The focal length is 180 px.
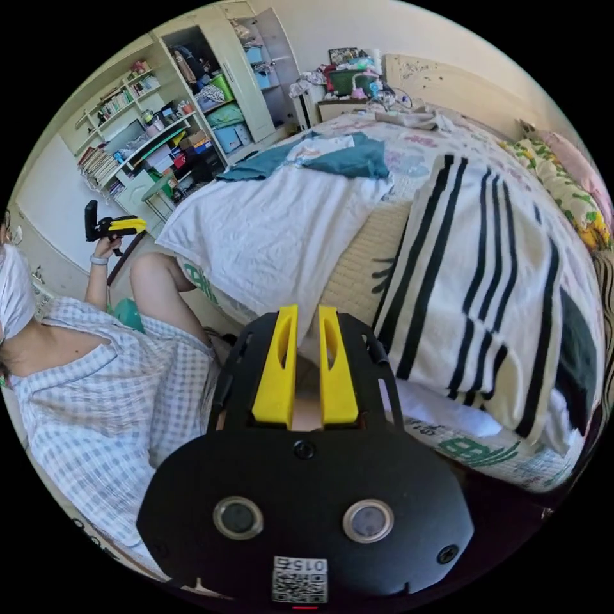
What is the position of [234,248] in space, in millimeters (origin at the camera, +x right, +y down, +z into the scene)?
(-125, -107, 284)

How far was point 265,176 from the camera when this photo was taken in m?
0.37

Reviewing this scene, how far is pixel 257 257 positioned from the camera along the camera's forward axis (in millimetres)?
265

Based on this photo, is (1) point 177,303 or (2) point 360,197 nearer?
(2) point 360,197

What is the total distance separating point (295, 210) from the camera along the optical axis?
0.947 feet

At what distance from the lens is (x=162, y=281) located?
437mm

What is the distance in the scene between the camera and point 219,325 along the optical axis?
737 millimetres

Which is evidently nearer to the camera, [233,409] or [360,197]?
[233,409]

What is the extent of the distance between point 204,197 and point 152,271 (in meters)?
0.27

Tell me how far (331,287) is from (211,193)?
0.42m

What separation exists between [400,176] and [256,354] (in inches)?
16.01

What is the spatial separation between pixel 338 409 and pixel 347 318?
0.175ft

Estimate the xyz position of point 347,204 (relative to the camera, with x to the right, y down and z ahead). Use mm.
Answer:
(68, -179, 269)

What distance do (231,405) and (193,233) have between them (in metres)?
0.41

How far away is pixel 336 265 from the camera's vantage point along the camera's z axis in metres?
0.23

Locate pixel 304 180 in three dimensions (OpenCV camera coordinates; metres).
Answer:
(-0.007, -0.278, 0.327)

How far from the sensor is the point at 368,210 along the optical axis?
255 mm

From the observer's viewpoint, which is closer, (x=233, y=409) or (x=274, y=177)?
(x=233, y=409)

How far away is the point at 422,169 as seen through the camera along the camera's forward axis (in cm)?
27.4

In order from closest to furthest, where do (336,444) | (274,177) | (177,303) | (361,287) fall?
(336,444) → (361,287) → (274,177) → (177,303)

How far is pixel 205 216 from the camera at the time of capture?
0.34m

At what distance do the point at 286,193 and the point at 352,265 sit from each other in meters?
0.23

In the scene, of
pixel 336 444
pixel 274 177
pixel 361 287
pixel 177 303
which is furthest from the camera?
pixel 177 303
